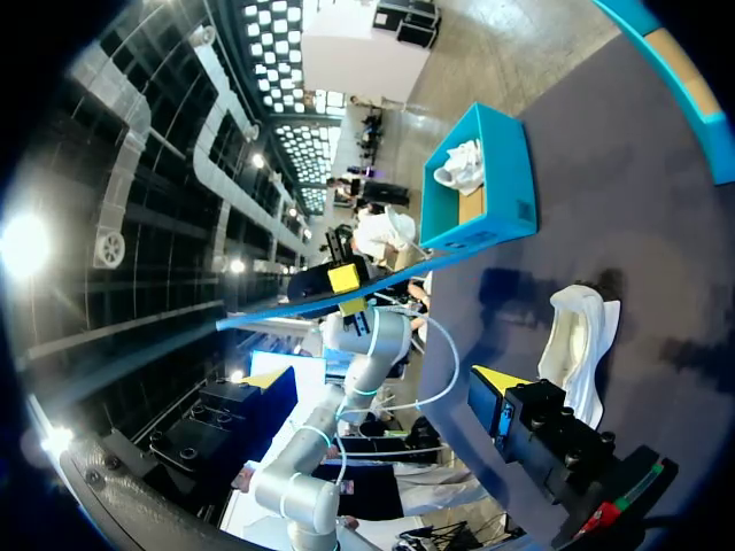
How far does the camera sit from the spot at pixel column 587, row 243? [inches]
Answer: Approximately 11.8 inches.
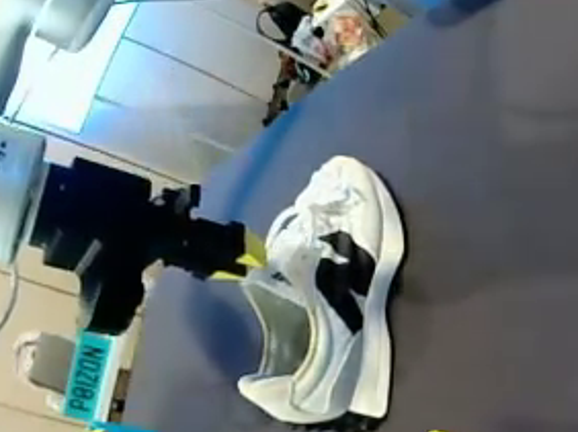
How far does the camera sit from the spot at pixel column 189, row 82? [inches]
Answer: Approximately 103.6 inches.
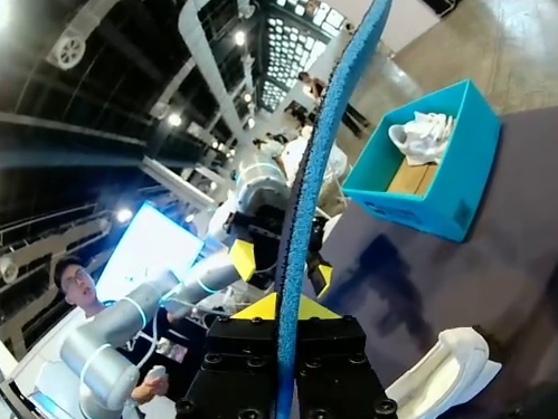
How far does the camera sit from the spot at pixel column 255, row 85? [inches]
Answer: Approximately 275.5 inches.
